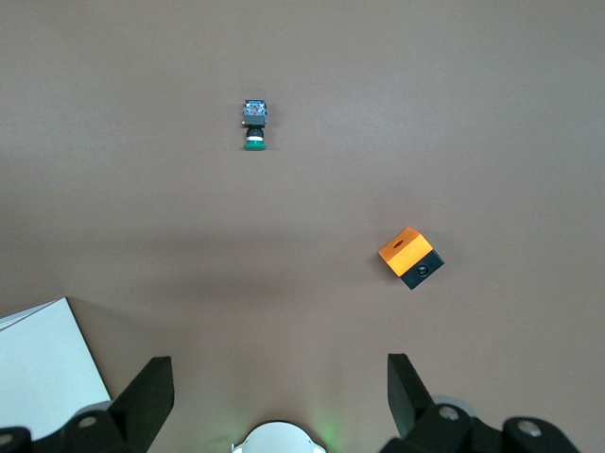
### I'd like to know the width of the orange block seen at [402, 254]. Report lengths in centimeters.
Around 7.2cm.

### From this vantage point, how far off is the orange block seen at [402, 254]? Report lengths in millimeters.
Around 588mm.

